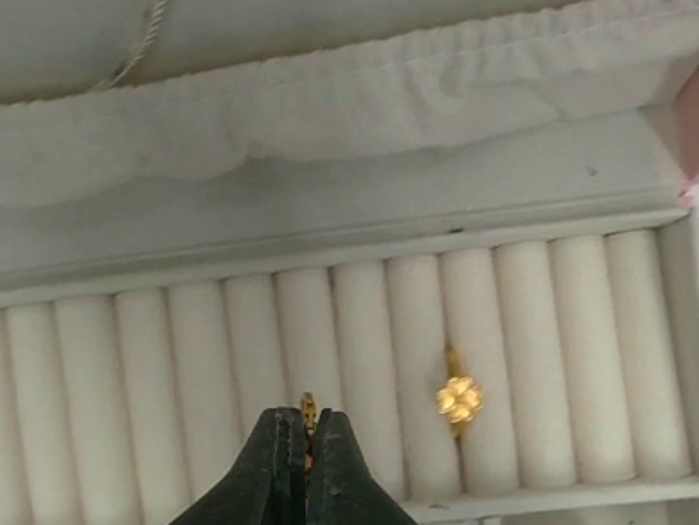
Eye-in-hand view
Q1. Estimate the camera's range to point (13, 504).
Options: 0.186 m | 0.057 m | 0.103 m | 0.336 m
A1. 0.186 m

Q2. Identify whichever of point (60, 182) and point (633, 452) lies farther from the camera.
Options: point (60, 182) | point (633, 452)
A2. point (633, 452)

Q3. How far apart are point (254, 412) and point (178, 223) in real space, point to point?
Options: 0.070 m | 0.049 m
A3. 0.049 m

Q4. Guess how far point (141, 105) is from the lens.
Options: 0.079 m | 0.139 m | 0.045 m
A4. 0.139 m

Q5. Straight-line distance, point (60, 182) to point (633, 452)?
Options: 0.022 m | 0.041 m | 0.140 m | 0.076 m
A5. 0.140 m

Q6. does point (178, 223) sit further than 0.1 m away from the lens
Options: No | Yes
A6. Yes

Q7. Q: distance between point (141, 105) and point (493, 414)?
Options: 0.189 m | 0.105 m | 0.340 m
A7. 0.105 m

